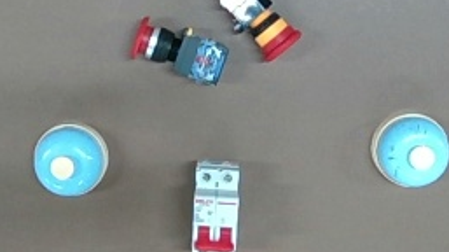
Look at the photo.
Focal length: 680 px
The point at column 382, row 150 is 2cm above the table.
